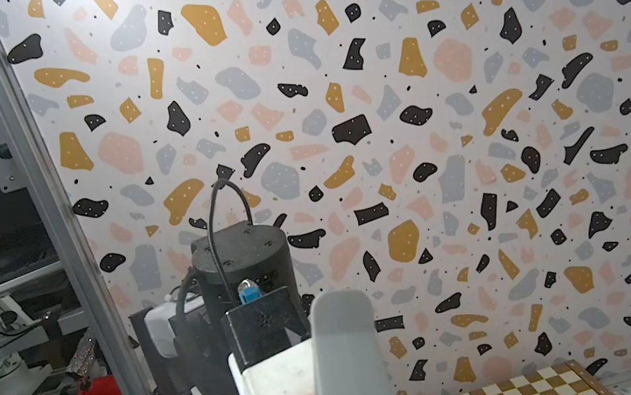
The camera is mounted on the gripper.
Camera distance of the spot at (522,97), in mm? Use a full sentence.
The estimated depth of the spot at (522,97) from the camera is 691 millimetres.
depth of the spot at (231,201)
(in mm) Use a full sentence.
The depth of the spot at (231,201) is 695 millimetres.
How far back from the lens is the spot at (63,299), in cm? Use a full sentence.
The range from the camera to the spot at (63,299) is 79.8 centimetres.
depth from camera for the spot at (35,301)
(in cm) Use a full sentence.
Seen from the camera, the spot at (35,301) lies at a depth of 78.1 centimetres.
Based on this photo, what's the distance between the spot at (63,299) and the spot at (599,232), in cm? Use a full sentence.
The straight-line distance between the spot at (63,299) and the spot at (599,232) is 93.0 centimetres.
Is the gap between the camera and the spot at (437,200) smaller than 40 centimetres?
no
